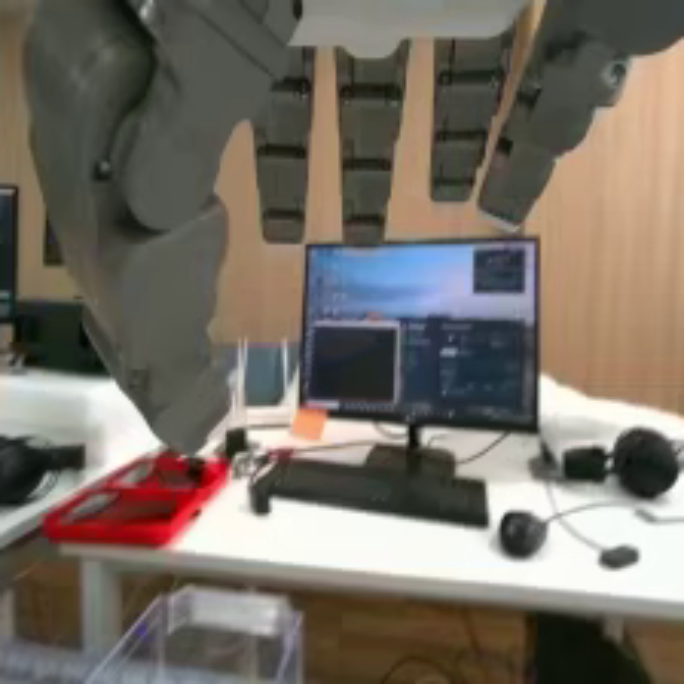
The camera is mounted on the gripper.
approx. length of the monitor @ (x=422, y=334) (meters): 0.53
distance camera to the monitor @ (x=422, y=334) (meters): 0.96
